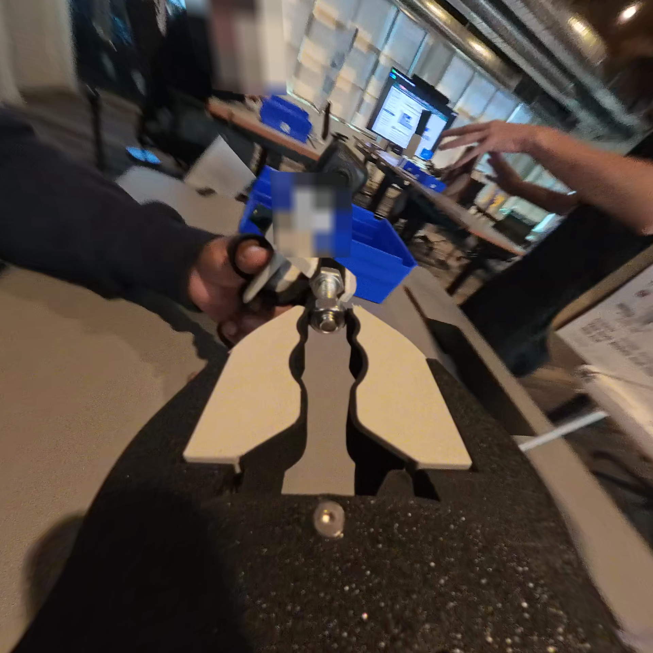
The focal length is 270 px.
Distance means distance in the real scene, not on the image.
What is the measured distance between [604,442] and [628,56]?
506.0 cm

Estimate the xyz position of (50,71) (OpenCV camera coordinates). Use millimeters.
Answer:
(-2561, -2368, 2545)

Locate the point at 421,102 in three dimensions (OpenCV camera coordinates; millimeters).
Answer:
(1710, -4022, 4912)

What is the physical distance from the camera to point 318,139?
1.966m

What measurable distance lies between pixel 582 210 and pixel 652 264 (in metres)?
0.447

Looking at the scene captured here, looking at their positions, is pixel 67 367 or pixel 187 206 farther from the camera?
pixel 187 206

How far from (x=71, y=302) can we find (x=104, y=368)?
0.089 metres

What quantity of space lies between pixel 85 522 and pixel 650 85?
7008 millimetres

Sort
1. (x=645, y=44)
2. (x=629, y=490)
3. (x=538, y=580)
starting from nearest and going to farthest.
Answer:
1. (x=538, y=580)
2. (x=629, y=490)
3. (x=645, y=44)

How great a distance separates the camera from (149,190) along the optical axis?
48.4 centimetres

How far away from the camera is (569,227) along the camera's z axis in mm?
596

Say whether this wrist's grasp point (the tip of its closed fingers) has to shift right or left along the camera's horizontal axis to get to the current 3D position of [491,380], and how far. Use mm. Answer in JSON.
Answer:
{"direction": "right", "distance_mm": 302}

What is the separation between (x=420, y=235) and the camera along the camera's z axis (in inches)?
158.32

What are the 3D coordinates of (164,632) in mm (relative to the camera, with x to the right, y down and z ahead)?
(-22, 42, 38)

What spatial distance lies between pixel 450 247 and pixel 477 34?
3.405 meters

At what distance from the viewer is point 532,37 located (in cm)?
391.0

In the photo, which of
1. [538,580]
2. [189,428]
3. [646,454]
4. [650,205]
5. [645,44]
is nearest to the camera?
[538,580]

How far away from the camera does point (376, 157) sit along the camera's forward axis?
3.923 metres

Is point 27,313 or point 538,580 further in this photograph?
point 27,313

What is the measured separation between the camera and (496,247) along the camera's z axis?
2.299 meters

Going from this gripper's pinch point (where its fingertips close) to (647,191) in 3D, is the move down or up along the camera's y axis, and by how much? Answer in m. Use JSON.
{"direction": "up", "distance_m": 0.206}

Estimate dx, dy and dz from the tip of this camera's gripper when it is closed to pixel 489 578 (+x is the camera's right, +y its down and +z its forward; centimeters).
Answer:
(2.5, 4.8, -10.1)

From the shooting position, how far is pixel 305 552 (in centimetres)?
4.6

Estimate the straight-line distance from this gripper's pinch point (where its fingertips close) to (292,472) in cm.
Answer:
16.7

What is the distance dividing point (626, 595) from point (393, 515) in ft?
1.529

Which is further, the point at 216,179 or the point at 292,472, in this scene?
the point at 216,179

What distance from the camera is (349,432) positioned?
0.077 meters
